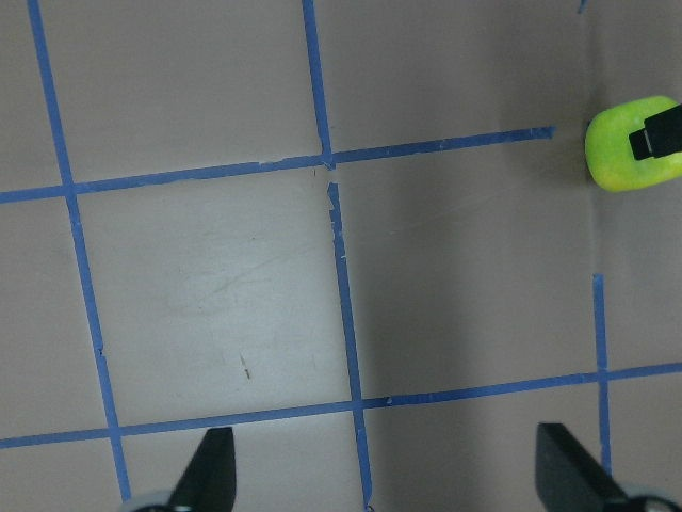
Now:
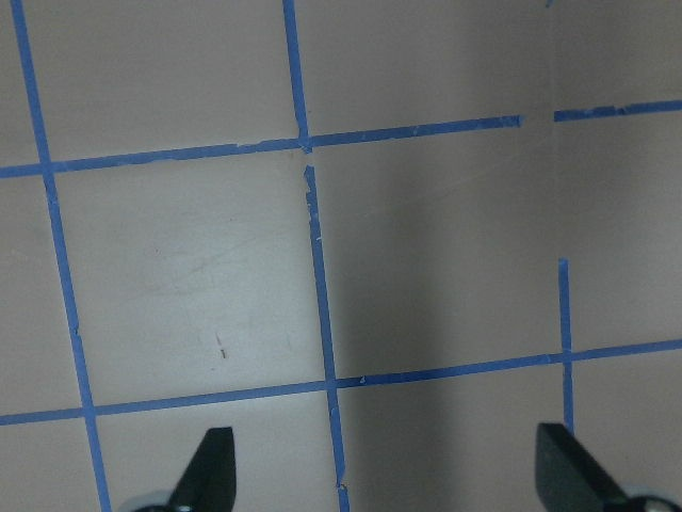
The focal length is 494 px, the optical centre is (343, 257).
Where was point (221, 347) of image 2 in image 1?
[245, 367]
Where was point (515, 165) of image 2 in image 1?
[546, 178]
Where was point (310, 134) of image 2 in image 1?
[333, 151]
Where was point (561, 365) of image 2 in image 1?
[596, 384]
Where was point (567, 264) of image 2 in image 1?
[602, 279]
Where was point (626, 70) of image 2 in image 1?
[663, 77]
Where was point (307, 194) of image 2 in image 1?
[331, 212]
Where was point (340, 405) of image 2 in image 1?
[366, 426]
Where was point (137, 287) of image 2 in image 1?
[161, 308]
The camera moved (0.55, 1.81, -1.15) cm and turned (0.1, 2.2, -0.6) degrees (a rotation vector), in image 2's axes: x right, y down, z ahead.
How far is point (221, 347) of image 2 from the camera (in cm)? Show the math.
In image 1: (245, 367)
Lens distortion: small
With the camera's turn undone = (245, 367) rotated by (-0.1, -2.2, 0.6) degrees = (224, 368)
Shift in y = 368 - 347 = 21 px
Pixels from centre = 368 - 257 = 111 px
Depth = (focal length * move down - pixels from centre * move ahead) / shift = (494 * 1.81 - 111 * (-1.15)) / 21 = (894.14 - (-127.65)) / 21 = 1021.79 / 21 = 48.7 cm
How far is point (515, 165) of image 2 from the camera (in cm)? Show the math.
In image 1: (546, 178)
Lens distortion: small
With the camera's turn undone = (546, 178) rotated by (-0.1, -2.2, 0.6) degrees = (525, 182)
Shift in y = 182 - 165 = 17 px
Pixels from centre = 182 - 257 = -75 px
Depth = (focal length * move down - pixels from centre * move ahead) / shift = (494 * 1.81 - (-75) * (-1.15)) / 17 = (894.14 - 86.25) / 17 = 807.89 / 17 = 47.5 cm
